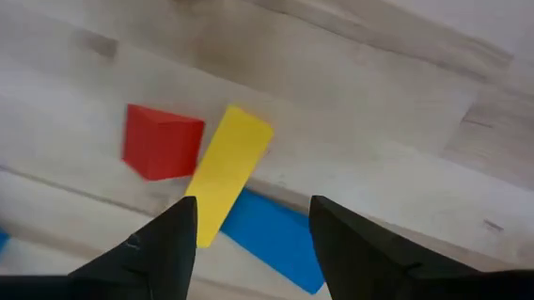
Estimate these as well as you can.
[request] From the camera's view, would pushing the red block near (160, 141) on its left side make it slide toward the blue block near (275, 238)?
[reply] yes
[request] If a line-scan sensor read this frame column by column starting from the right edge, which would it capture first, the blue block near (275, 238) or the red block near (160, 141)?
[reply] the blue block
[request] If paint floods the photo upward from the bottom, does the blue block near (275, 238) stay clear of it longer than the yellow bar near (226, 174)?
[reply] no
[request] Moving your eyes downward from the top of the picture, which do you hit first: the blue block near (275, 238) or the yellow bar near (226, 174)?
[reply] the yellow bar
